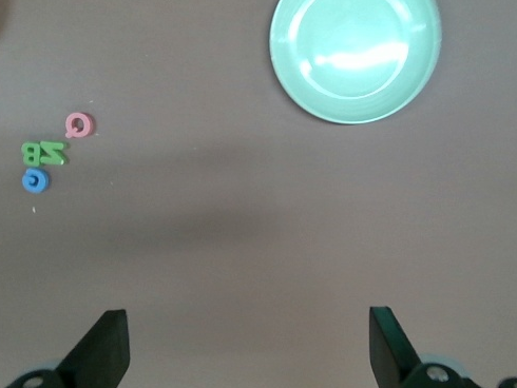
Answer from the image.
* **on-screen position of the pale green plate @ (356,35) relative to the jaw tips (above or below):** Above
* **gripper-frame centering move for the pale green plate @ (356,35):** Right by 11.2 centimeters and up by 17.9 centimeters
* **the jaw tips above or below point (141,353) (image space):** Above
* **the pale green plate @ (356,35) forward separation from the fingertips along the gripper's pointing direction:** 35.3 centimeters
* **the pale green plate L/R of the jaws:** Right
